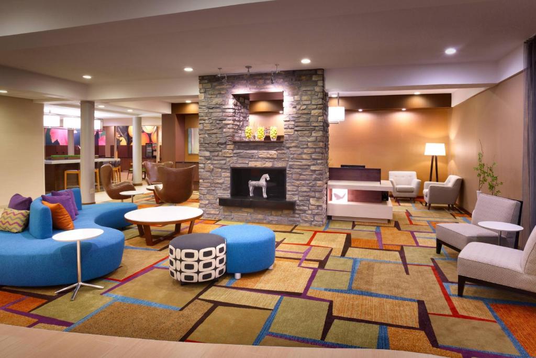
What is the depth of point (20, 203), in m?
4.211
